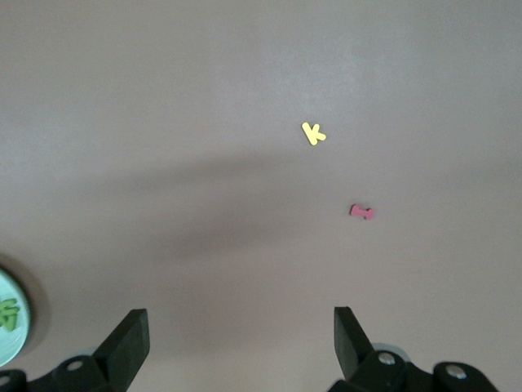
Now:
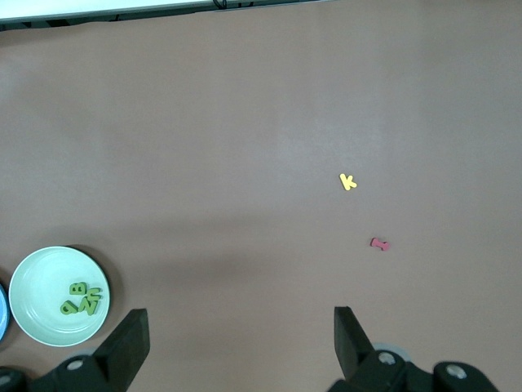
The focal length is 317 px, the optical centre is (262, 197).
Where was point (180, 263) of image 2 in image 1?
[110, 259]
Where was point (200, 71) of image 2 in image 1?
out of view
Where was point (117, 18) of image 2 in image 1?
out of view
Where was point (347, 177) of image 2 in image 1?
[312, 127]
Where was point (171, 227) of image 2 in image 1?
[90, 215]
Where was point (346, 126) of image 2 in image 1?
[305, 53]
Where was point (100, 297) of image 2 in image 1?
[19, 309]
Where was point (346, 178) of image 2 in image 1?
[310, 128]
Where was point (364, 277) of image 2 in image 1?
[344, 254]
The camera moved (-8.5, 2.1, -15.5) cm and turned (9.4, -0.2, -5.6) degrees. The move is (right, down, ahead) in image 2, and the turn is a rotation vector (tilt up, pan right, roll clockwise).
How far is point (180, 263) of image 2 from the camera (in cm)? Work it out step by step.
In image 1: (110, 259)
Lens distortion: small
Without the rotation = (110, 259) rotated by (-9.4, 0.2, 5.6) degrees = (97, 299)
Shift in x = 97 - 180 = -83 px
Pixels from centre = 97 - 262 = -165 px
Depth = (focal length × move right - pixels from centre × move ahead) / shift = (317 × (-8.5) - (-165) × (-15.5)) / (-83) = (-2694.5 - 2557.5) / (-83) = -5252 / (-83) = 63.3 cm
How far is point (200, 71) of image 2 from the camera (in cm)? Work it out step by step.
In image 1: out of view, so can't triangulate
Estimated depth ≈ 60.5 cm
